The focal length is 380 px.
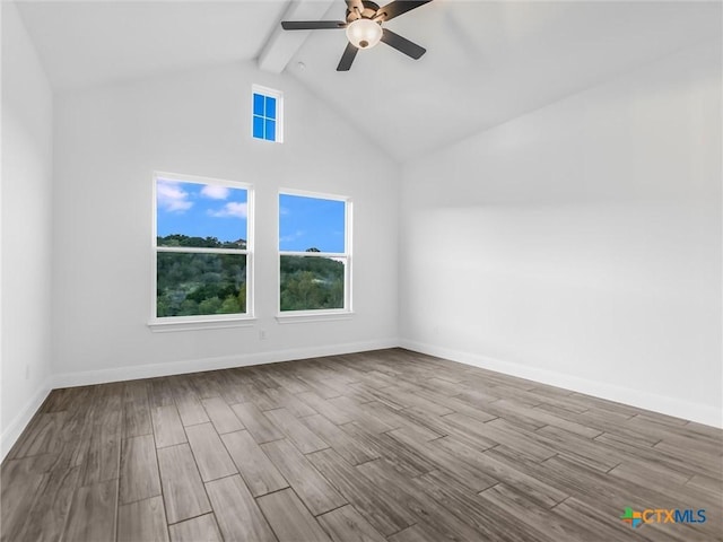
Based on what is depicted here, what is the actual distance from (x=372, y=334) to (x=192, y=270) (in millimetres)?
2655

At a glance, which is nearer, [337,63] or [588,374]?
[588,374]

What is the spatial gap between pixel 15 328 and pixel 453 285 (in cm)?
435

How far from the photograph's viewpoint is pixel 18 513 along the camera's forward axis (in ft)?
5.81

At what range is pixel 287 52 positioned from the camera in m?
4.38

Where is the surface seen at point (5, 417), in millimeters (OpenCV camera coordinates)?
(-2255, 926, 2391)

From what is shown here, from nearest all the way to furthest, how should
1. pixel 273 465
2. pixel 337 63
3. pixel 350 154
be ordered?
pixel 273 465, pixel 337 63, pixel 350 154

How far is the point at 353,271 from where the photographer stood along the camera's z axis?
552 centimetres

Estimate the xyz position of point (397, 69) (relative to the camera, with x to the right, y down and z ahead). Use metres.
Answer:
(0.40, -2.26, 4.24)

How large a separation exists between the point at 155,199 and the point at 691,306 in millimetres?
5185

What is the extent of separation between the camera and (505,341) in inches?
172

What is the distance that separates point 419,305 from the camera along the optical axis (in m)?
5.53

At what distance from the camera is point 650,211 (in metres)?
3.25

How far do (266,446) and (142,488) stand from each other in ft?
2.37

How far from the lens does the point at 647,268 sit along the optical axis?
10.7 feet

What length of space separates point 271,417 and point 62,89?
3693 mm

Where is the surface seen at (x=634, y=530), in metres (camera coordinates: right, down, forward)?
(1.23, 1.17, 1.70)

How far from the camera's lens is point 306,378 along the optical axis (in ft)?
13.3

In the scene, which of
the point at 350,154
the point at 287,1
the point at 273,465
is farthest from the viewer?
the point at 350,154

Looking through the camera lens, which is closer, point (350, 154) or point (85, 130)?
point (85, 130)

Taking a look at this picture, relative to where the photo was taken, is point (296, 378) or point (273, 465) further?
point (296, 378)

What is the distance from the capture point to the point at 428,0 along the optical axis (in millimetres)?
2676

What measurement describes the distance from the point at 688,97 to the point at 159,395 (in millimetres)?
5168
